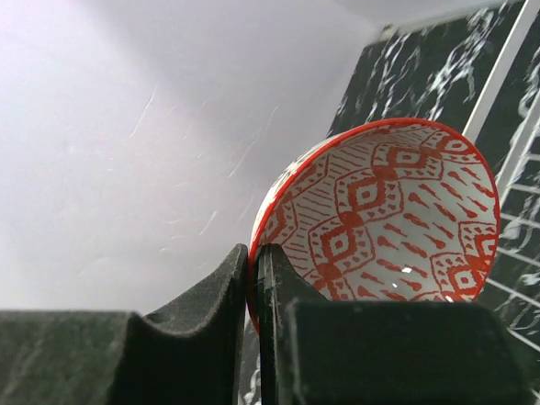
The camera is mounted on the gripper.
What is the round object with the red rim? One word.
Bowl
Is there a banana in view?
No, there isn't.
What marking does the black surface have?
White marble-like veins
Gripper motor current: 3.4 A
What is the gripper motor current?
3.4 A
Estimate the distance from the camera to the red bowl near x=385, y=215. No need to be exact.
~18 cm
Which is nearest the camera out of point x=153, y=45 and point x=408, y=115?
point x=408, y=115
